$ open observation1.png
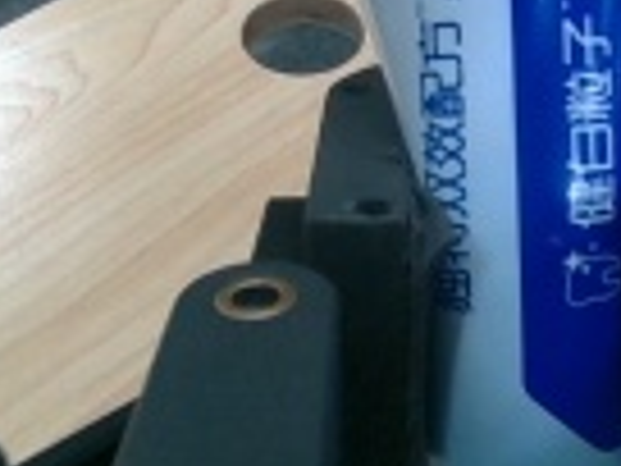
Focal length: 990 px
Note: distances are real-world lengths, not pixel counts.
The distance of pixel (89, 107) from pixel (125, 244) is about 66 mm.
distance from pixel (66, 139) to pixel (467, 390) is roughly 300 mm
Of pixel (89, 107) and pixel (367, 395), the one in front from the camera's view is pixel (367, 395).
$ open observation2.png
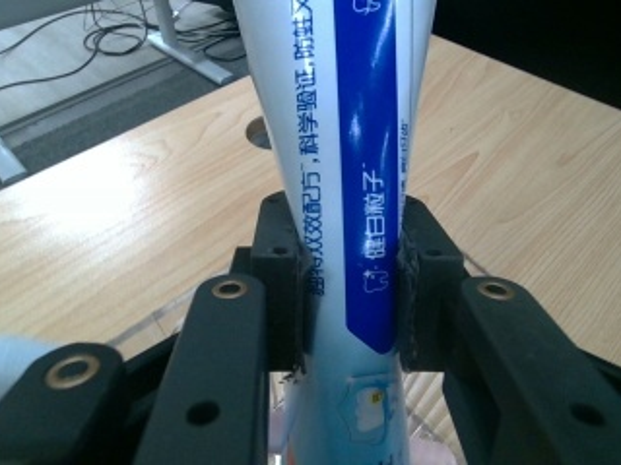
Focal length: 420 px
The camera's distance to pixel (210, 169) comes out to 316 mm.
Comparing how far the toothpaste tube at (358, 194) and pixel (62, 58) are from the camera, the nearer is the toothpaste tube at (358, 194).
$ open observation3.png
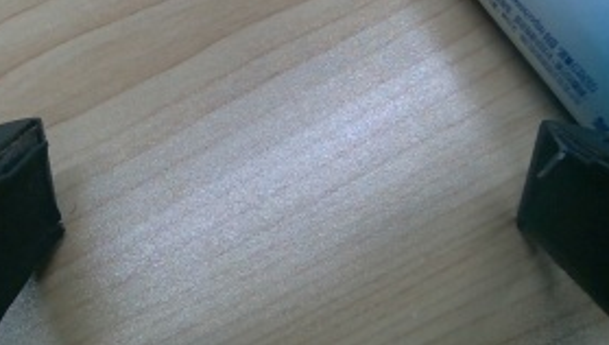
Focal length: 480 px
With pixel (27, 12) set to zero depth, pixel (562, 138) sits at -35 mm.
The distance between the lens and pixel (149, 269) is 94 mm.
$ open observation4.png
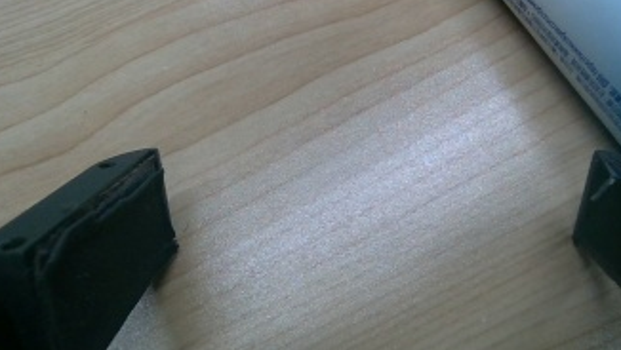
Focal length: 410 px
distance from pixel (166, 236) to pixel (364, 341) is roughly 49 mm
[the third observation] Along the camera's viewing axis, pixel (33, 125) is 75 mm out.
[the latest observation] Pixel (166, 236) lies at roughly 92 mm from the camera.
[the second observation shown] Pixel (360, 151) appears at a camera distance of 81 mm.
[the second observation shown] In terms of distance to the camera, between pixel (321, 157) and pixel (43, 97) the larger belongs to pixel (43, 97).
